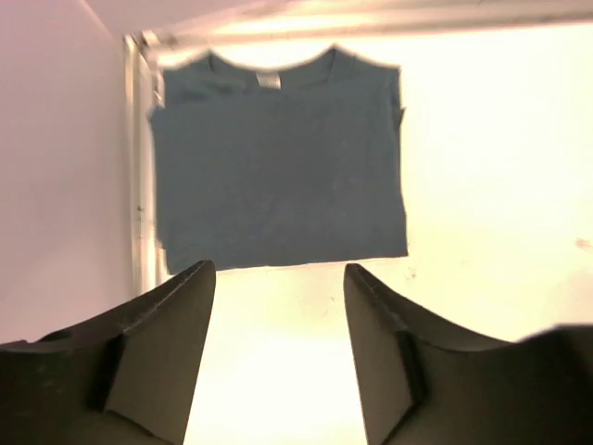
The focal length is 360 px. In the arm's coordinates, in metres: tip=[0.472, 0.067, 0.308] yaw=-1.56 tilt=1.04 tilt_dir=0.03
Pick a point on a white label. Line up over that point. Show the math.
White label: pixel (269, 79)
Spot straight below the gripper: (297, 279)
Error right in the picture: about -0.032 m
Error up in the picture: about 0.236 m
Picture right, in the arm's axes = (cos(yaw), sin(yaw)) = (cos(-1.56), sin(-1.56)) = (0.011, -1.000)
Picture up, in the arm's axes = (-sin(yaw), cos(yaw)) = (1.000, 0.011)
Move = error right * picture right + error up * picture up = -0.032 * (0.011, -1.000) + 0.236 * (1.000, 0.011) = (0.236, 0.035) m
Goal = tip + move = (0.472, 0.067) + (0.236, 0.035) = (0.708, 0.102) m
Distance to move = sqrt(0.236^2 + 0.035^2) = 0.239 m
Lined up before the move (within 0.02 m)? 0.239 >= 0.02, so no
